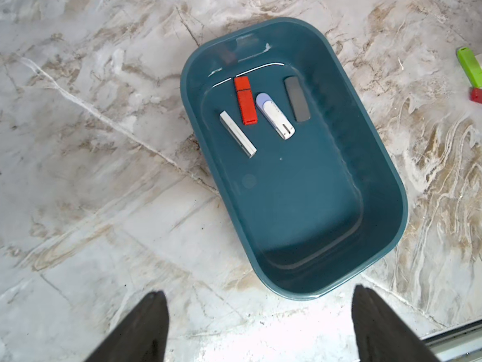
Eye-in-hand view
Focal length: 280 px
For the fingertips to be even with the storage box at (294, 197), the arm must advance 0.19 metres.
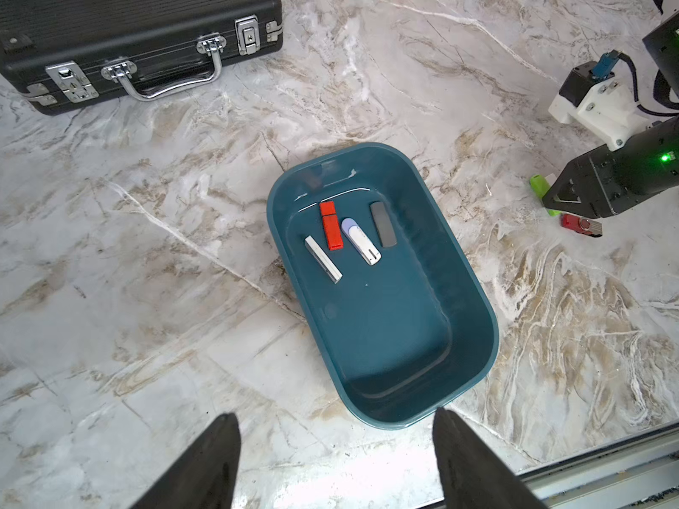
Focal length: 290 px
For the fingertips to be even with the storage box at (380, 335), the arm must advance 0.18 metres.
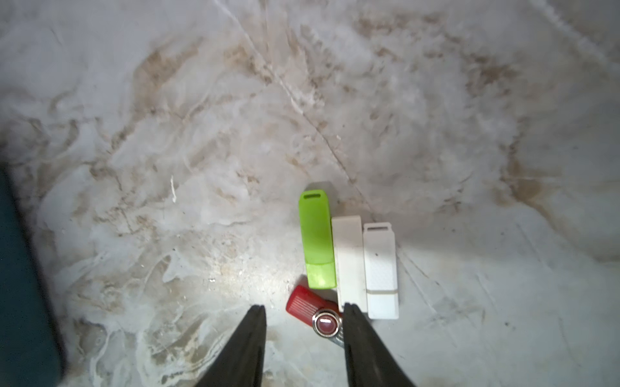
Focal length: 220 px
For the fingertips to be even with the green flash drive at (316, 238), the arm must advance 0.04 metres.
